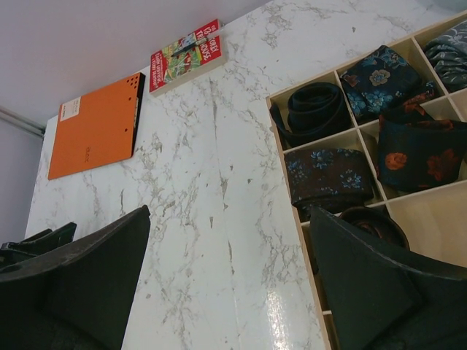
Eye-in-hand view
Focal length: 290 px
(1) Is the flowered fabric near (378,83) leftward or rightward of the gripper? Tell me briefly.
Solution: Right!
(2) How far must the jaws travel forward to reach the level of the flowered fabric near (378,83) (inches)? Tell me briefly.
Solution: 10.0 inches in the pointing direction.
